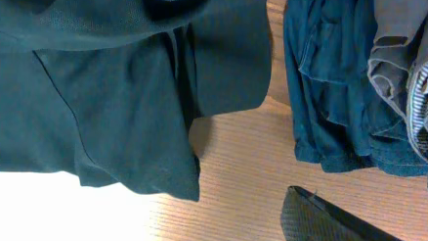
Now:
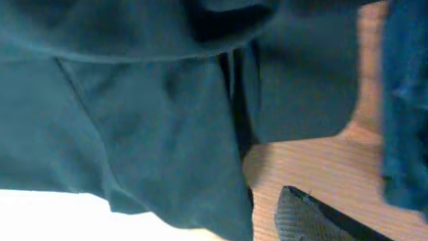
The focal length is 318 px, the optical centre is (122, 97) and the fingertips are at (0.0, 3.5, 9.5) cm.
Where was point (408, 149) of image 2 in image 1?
[310, 115]
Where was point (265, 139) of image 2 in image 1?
[205, 113]
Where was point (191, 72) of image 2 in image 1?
[144, 58]
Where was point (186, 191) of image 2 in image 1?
[144, 159]
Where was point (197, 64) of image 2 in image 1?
[149, 51]
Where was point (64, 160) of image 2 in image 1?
[41, 142]
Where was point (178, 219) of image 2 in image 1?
[139, 186]
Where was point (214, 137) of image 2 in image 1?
[164, 111]
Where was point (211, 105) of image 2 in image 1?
[161, 84]
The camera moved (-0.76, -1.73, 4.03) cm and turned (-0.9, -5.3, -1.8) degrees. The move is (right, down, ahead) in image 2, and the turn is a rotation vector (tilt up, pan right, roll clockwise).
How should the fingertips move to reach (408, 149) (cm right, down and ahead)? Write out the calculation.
Same point in image 1: (310, 115)
Lens distortion: small
Corrected for the turn = (310, 115) rotated by (0.9, 5.3, 1.8) degrees = (351, 118)
Shift in x = 351 − 408 = -57 px
Pixels from centre = 351 − 122 = 229 px
Depth = (focal length × move right − pixels from centre × move ahead) / shift = (318 × (-0.76) − 229 × 4.03) / (-57) = (-241.68 − 922.87) / (-57) = -1164.55 / (-57) = 20.4 cm
Right of the camera ≈ 18.6 cm
Down from the camera ≈ 3.4 cm
Offset = (right, down, depth) − fingertips = (18.6, 3.4, 20.4) − (0.0, 3.5, 9.5) = (18.6, -0.1, 10.9) cm
Between the fingers? no
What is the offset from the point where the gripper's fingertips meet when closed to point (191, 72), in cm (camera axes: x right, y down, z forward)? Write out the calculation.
Same point in image 1: (144, 58)
Lens distortion: small
Corrected for the turn = (144, 58) rotated by (0.9, 5.3, 1.8) degrees = (175, 54)
Shift in y = 54 − 72 = -18 px
Pixels from centre = 54 − 97 = -43 px
Depth = (focal length × move down − pixels from centre × move ahead) / shift = (318 × (-1.73) − (-43) × 4.03) / (-18) = (-550.14 − (-173.29)) / (-18) = -376.85 / (-18) = 20.9 cm
Right of the camera = (x − centre x) × depth / focal length = (191 − 122) × 20.9 / 318 = 4.5 cm
Down from the camera = (y − centre y) × depth / focal length = (72 − 97) × 20.9 / 318 = -1.6 cm
Offset = (right, down, depth) − fingertips = (4.5, -1.6, 20.9) − (0.0, 3.5, 9.5) = (4.5, -5.1, 11.4) cm
Between the fingers? no
